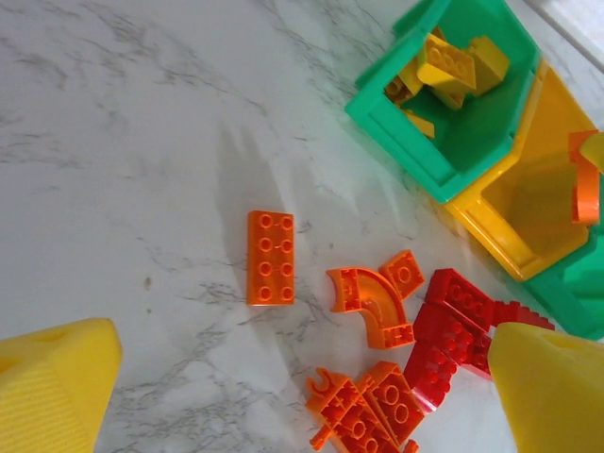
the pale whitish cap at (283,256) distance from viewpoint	No pale whitish cap in view.
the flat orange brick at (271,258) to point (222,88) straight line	12.7 cm.
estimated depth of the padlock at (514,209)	Can't see any padlock.
